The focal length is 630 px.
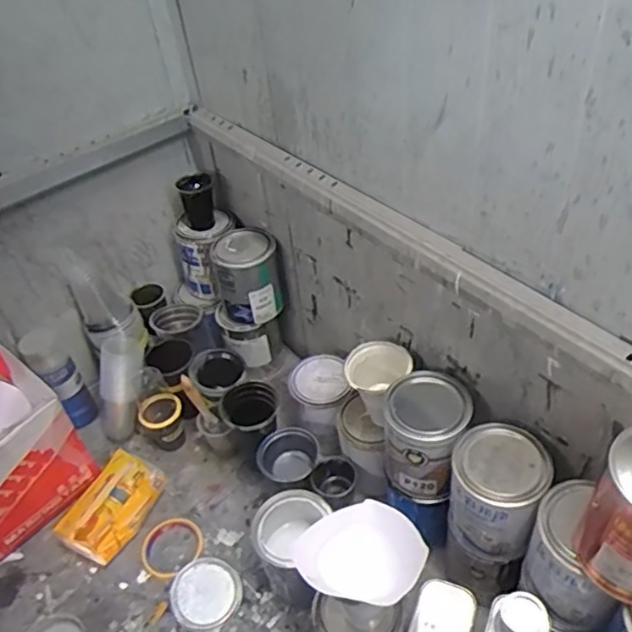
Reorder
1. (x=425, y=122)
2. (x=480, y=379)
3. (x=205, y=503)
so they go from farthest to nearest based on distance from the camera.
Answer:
1. (x=205, y=503)
2. (x=480, y=379)
3. (x=425, y=122)

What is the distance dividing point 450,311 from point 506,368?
9.4 centimetres

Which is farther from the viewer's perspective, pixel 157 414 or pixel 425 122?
pixel 157 414

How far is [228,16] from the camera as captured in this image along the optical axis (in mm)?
862

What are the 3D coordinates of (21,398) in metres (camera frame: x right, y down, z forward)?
(-0.525, 0.147, 1.124)

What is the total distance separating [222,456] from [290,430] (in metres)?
0.165

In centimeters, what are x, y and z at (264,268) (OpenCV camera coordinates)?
(-8.6, -8.0, 105.3)

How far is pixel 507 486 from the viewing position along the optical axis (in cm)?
68.8

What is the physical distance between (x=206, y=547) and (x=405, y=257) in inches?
21.72

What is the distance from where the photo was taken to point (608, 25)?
451mm

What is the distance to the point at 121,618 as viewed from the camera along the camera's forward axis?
0.910m

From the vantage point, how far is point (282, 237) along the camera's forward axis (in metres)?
1.050

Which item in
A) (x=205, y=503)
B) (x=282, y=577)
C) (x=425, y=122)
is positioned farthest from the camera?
(x=205, y=503)

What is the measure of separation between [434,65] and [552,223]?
0.611 ft

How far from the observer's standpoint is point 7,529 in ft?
3.200

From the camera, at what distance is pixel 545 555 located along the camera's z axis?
65.3 centimetres

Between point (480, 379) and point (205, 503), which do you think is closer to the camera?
point (480, 379)

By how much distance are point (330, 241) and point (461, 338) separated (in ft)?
0.855

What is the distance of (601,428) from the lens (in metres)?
0.645

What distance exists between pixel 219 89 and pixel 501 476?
2.229ft

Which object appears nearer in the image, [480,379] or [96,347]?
[480,379]

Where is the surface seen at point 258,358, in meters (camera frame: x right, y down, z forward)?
(-0.106, 0.080, 1.171)

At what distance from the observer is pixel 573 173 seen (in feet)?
1.752
